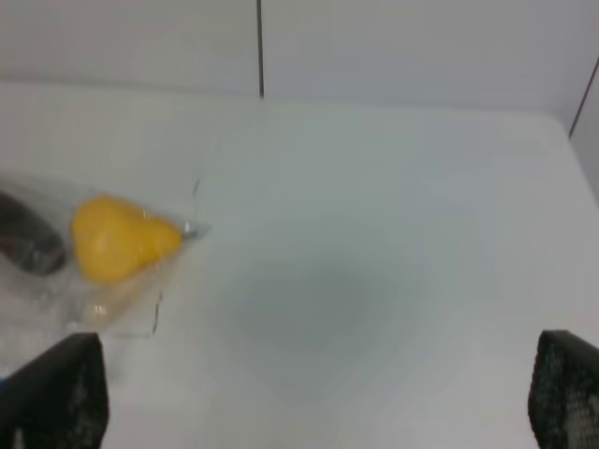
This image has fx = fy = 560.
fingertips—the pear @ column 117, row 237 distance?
39.0 cm.
